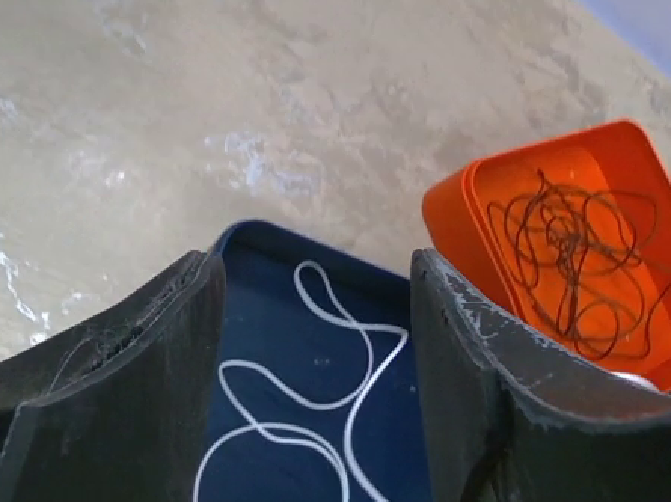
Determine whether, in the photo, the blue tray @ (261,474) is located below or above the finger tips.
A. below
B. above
A. below
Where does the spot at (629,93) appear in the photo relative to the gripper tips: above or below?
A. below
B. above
B. above
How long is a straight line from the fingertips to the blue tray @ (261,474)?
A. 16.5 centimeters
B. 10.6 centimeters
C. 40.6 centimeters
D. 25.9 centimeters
D. 25.9 centimeters
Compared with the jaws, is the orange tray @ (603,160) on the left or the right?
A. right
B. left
A. right
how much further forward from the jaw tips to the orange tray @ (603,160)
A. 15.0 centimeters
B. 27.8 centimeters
B. 27.8 centimeters
